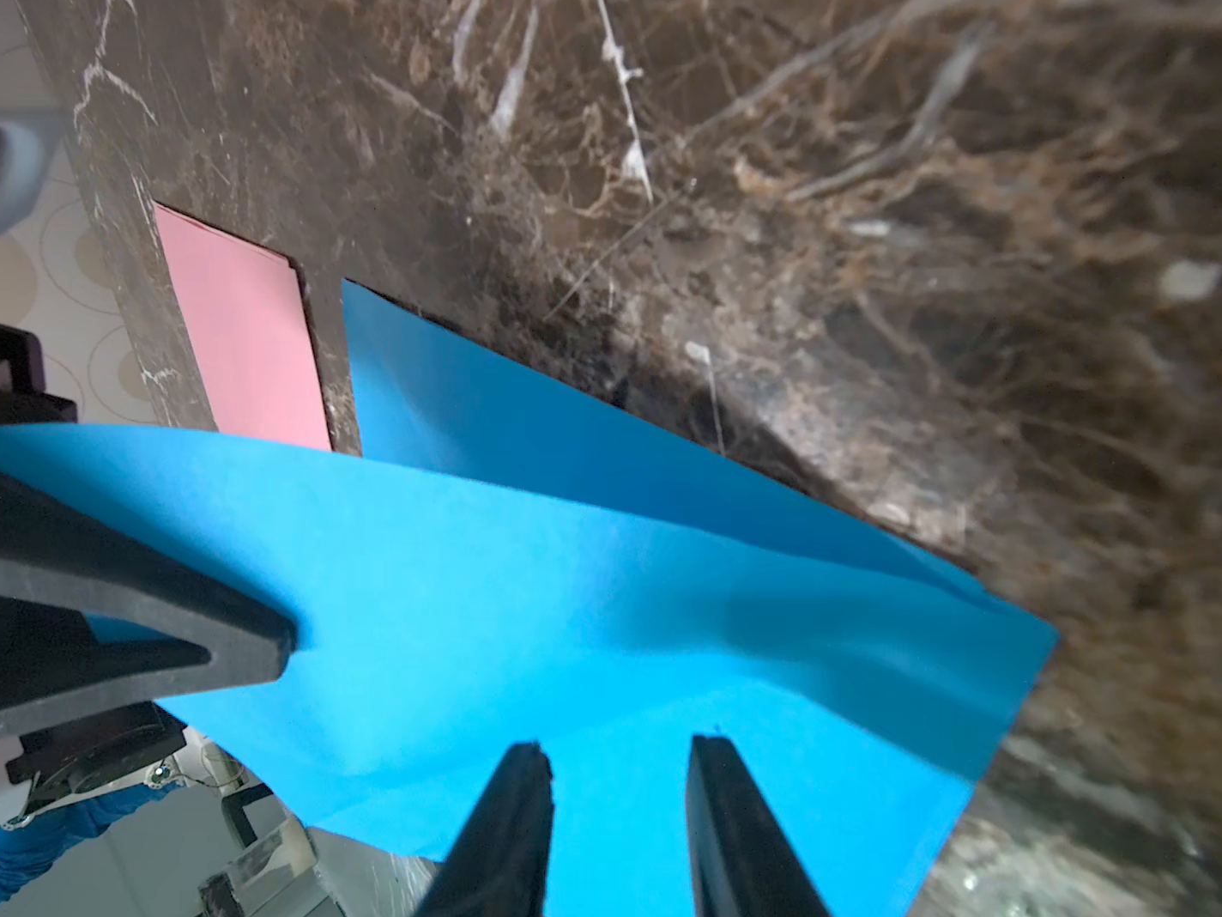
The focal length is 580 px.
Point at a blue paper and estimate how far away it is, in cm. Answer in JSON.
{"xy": [572, 588], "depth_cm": 10.6}
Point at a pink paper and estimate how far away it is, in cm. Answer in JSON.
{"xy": [235, 281], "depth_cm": 25.9}
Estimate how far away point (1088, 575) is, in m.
0.071
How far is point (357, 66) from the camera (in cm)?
14.6
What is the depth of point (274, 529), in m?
0.112
